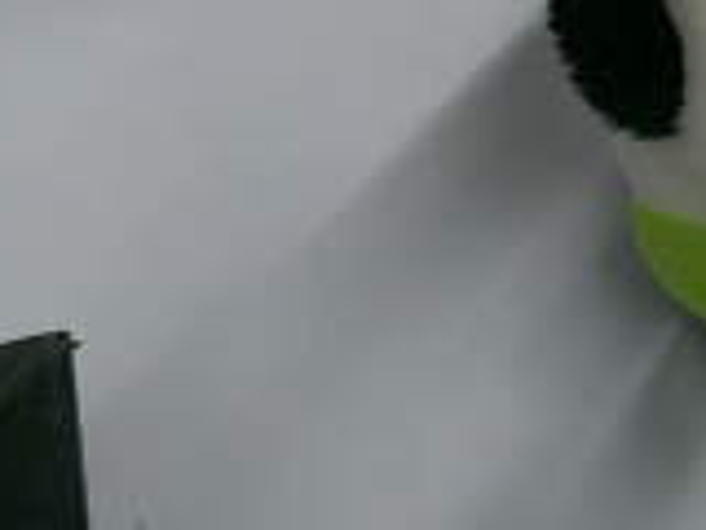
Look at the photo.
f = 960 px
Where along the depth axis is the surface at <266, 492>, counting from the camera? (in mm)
about 186 mm
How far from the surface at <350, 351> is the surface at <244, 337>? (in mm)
about 22 mm
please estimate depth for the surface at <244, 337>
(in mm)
about 201 mm
